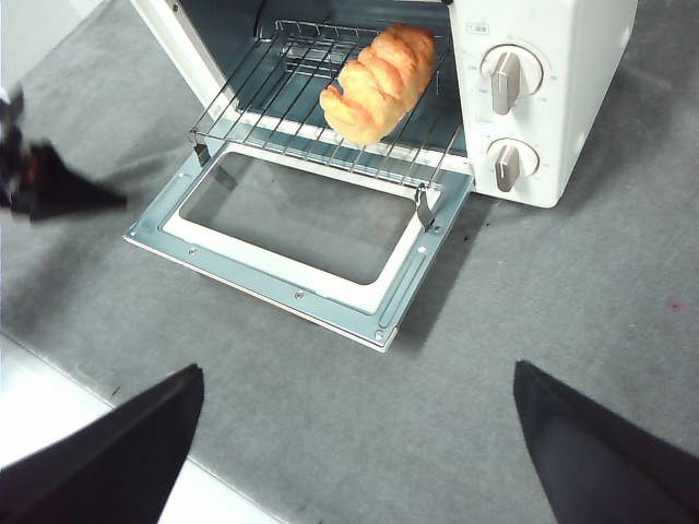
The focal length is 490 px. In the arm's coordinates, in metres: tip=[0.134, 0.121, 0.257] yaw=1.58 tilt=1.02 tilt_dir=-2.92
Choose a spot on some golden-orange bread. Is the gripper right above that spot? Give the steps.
Golden-orange bread: at (384, 82)
Where the gripper would land: (479, 518)
Gap right in the picture ≈ -0.016 m
Gap up in the picture ≈ 0.274 m
Picture right, in the arm's axes = (cos(yaw), sin(yaw)) = (cos(1.58), sin(1.58)) = (-0.009, 1.000)
Picture up, in the arm's axes = (-sin(yaw), cos(yaw)) = (-1.000, -0.009)
Move = gap right × picture right + gap up × picture up = -0.016 × (-0.009, 1.000) + 0.274 × (-1.000, -0.009) = (-0.274, -0.018) m
Goal = tip + move = (0.134, 0.121) + (-0.274, -0.018) = (-0.140, 0.103) m
Length of the move = √((-0.274)² + (-0.018)²) = 0.275 m
Lined up (within 0.02 m)? 0.275 ≥ 0.02, so no
